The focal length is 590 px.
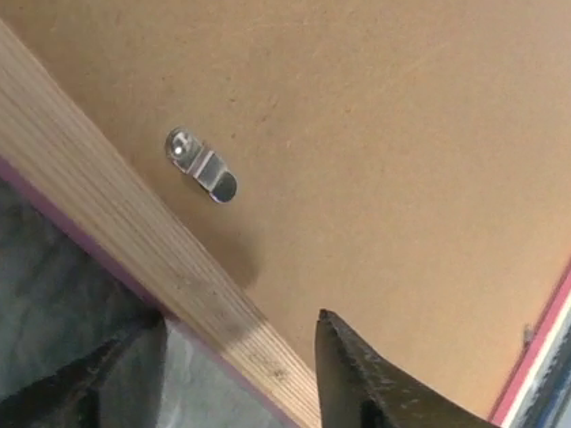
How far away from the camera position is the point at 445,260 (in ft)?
0.867

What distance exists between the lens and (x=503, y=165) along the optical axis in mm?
289

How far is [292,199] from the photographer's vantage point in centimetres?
17.2

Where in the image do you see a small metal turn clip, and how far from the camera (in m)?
(204, 166), 0.144 m

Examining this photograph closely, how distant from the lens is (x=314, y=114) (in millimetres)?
171

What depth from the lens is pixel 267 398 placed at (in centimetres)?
18.5

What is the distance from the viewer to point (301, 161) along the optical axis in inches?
6.72

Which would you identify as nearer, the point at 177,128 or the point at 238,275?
the point at 177,128

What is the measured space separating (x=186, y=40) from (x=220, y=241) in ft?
0.168

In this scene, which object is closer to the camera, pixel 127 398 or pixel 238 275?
pixel 127 398

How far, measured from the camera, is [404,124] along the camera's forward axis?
209 mm

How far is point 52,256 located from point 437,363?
0.219 m

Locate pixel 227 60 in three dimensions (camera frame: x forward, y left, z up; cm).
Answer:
(14.1, 1.4, 3.6)

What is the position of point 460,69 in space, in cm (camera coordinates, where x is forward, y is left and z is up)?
(23.0, -6.6, 5.5)

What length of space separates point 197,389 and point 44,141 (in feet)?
0.299

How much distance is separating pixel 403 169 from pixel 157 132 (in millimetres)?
111

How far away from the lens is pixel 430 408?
0.286 feet

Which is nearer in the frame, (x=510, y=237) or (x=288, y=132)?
(x=288, y=132)
